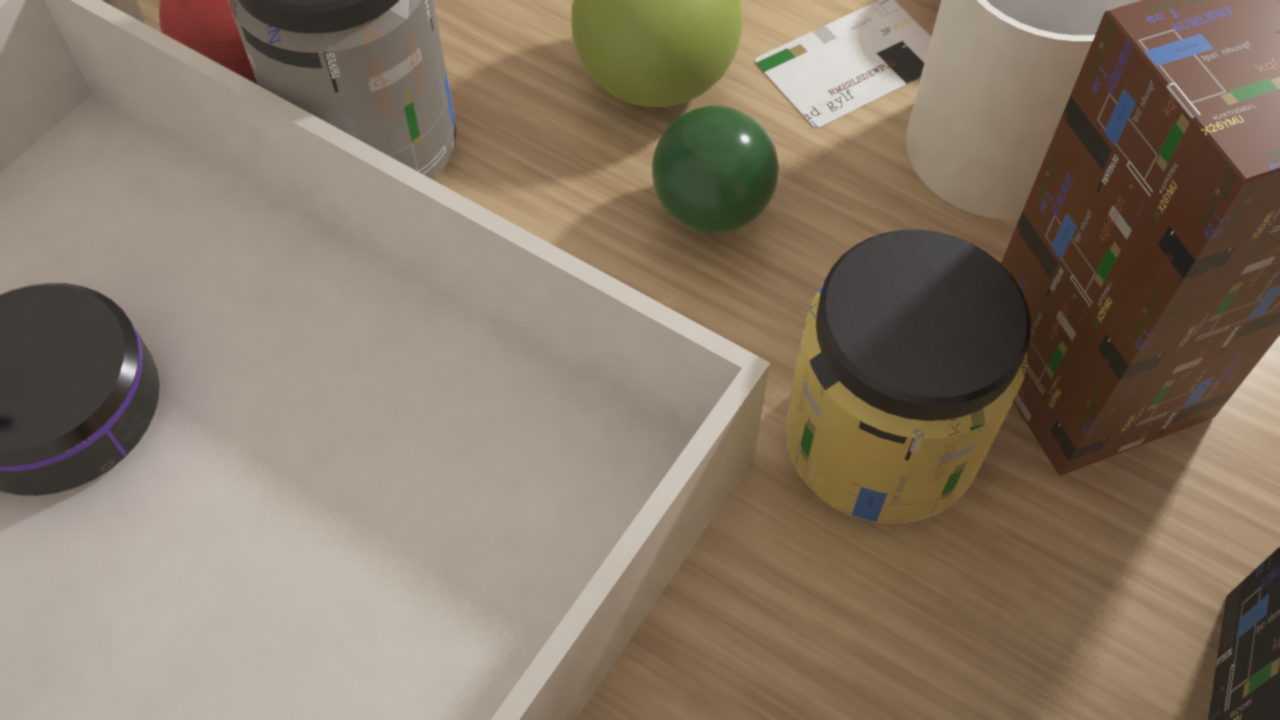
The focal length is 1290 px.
Q: Give me the depth of the surface at (1121, 402).
A: 0.48 meters
Q: What distance separates the card at (849, 62) from the camera?
A: 0.65 meters
Q: Is it the case that the surface at (92, 6) is closer to the camera than the box at (1153, 229)? Write 1 for yes and 0 for no.
A: 0
